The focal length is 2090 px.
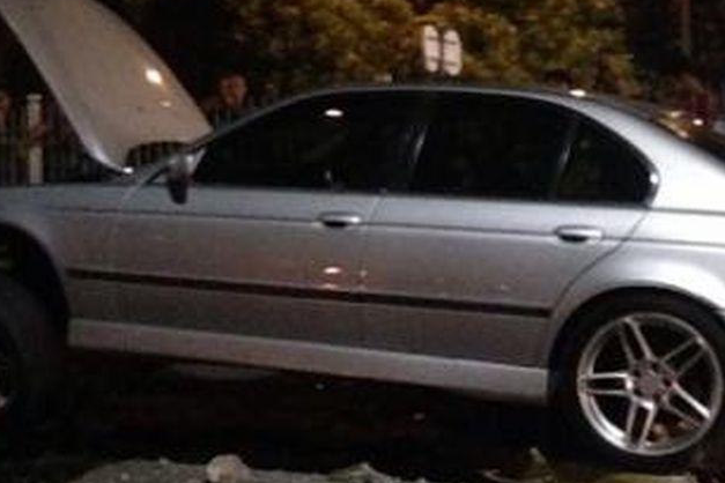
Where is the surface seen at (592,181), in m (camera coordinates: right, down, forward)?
(0.83, -0.21, 7.58)

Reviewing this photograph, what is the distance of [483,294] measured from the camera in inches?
296

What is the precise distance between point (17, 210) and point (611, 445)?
2.56 m

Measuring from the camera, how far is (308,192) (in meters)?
7.90

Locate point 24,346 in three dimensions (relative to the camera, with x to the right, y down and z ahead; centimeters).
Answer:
(-133, 41, 823)

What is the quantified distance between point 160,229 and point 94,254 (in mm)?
314

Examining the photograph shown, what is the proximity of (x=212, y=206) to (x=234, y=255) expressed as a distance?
9.2 inches

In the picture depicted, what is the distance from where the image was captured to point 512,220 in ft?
24.6

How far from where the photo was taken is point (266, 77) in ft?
80.7

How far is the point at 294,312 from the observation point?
7828 mm

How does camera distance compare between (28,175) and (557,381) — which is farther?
(28,175)

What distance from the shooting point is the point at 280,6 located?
24748 millimetres

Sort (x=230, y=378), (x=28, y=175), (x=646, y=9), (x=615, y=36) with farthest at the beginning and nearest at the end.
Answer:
(x=646, y=9) > (x=615, y=36) > (x=28, y=175) > (x=230, y=378)

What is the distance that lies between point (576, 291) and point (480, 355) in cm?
44

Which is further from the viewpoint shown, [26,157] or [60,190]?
[26,157]

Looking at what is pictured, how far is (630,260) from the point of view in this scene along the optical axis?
734 cm

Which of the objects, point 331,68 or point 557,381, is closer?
point 557,381

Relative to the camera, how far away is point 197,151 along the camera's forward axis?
811 cm

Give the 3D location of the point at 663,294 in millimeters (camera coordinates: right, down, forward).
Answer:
(1050, 184, 7339)

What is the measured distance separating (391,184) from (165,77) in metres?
1.95

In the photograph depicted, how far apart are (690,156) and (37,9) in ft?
9.51

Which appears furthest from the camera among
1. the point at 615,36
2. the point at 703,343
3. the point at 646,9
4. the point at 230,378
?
the point at 646,9

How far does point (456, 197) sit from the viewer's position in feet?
25.2
